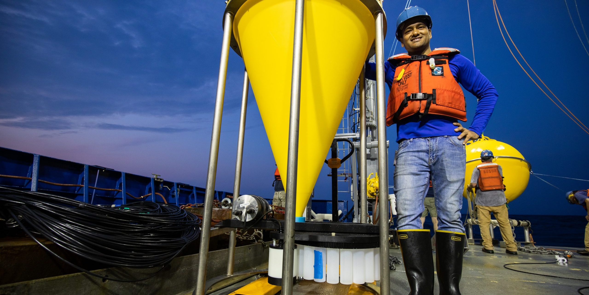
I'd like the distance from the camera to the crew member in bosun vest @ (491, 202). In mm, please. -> 4790 millimetres
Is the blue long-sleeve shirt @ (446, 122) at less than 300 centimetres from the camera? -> yes
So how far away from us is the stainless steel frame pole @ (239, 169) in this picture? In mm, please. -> 2156 millimetres
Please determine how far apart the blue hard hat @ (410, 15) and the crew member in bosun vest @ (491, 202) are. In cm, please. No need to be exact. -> 398 centimetres
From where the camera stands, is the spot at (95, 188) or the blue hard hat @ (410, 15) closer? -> the blue hard hat @ (410, 15)
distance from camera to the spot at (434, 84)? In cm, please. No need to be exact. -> 184 centimetres
